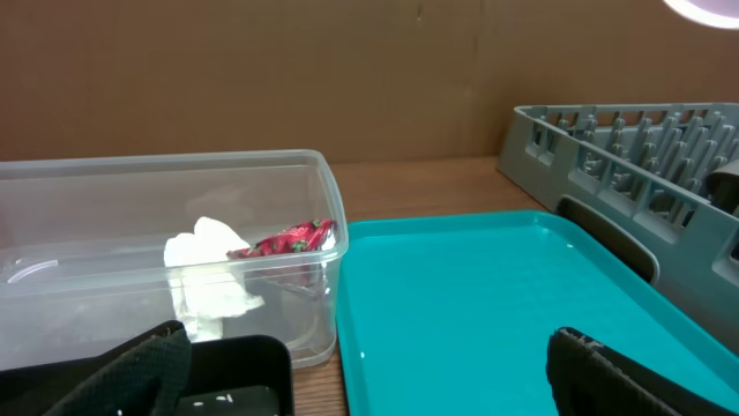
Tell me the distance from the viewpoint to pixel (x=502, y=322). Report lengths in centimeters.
32.8 centimeters
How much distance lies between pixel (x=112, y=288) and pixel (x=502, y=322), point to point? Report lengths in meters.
0.292 meters
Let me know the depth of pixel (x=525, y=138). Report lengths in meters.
0.553 meters
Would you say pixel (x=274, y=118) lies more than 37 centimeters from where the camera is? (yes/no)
yes
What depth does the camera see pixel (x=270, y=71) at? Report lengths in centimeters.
53.8 centimeters
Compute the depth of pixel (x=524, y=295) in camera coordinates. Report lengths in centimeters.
35.9 centimeters
